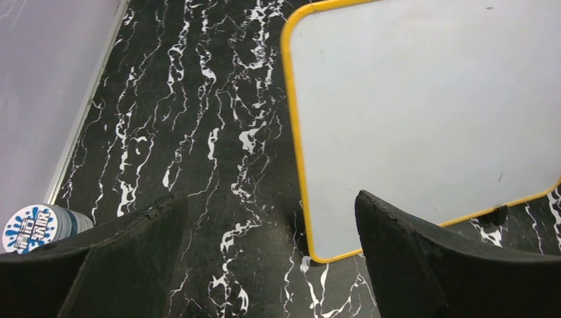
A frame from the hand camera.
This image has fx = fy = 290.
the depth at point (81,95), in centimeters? 45.5
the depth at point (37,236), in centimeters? 30.8
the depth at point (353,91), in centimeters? 23.5
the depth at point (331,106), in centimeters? 23.8
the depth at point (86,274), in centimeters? 7.0
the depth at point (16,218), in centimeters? 31.3
